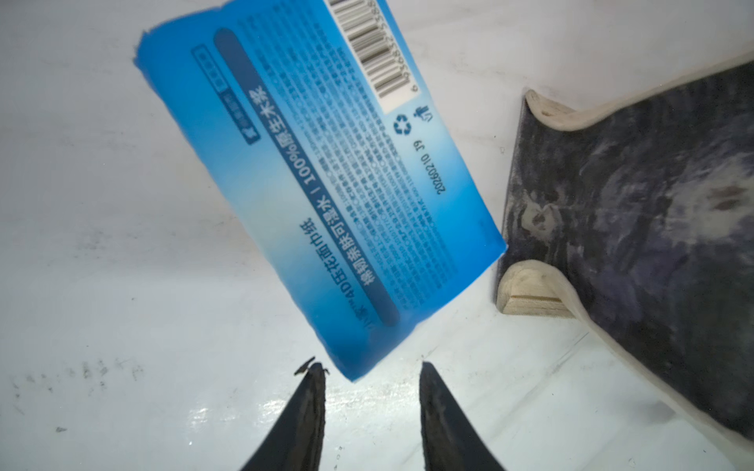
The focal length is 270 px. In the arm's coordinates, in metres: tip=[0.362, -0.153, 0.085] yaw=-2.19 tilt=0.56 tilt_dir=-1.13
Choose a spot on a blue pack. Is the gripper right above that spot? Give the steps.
Blue pack: pixel (289, 85)
Spot straight below the gripper: (339, 317)
Offset right in the image ≈ -0.029 m
Offset up in the image ≈ 0.089 m
Image right, in the arm's axes = (cos(yaw), sin(yaw)) = (cos(-2.19), sin(-2.19)) = (-0.580, -0.814)
Image up, in the arm's axes = (-sin(yaw), cos(yaw)) = (0.814, -0.580)
Move = offset right × image right + offset up × image up = -0.029 × (-0.580, -0.814) + 0.089 × (0.814, -0.580) = (0.089, -0.028) m
Target = tip + move = (0.362, -0.153) + (0.089, -0.028) = (0.451, -0.181) m
Length of the move = √(0.089² + (-0.028)²) = 0.093 m
Lined up (within 0.02 m)? 0.093 ≥ 0.02, so no
